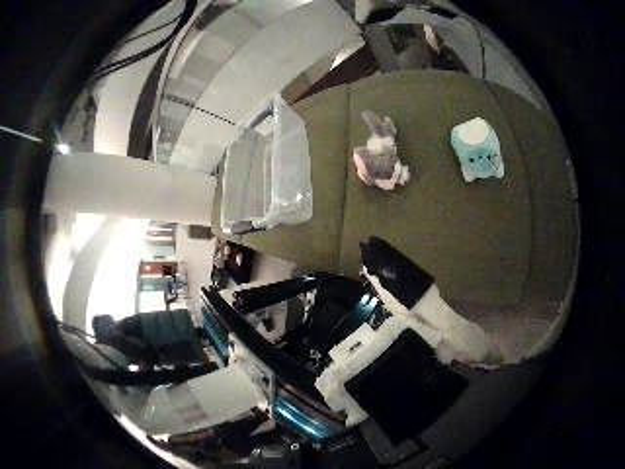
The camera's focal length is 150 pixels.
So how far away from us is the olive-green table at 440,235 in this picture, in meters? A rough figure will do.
Roughly 0.26 m from the viewpoint.
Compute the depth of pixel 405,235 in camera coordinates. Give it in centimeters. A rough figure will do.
It's about 31 cm away.
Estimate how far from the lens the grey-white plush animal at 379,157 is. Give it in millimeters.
Around 275 mm.
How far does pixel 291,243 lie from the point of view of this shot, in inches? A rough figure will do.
It's roughly 21 in from the lens.
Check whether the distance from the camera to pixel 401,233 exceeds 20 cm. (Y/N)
Y
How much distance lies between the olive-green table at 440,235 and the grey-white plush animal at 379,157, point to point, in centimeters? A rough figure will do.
Straight line: 22 cm.
